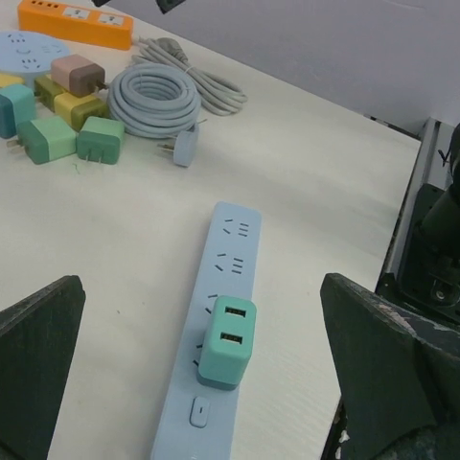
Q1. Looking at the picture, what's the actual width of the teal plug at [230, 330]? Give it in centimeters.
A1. 2.6 cm.

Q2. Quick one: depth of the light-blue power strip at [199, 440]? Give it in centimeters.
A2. 23.5 cm.

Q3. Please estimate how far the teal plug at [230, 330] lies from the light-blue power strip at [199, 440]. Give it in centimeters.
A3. 6.5 cm.

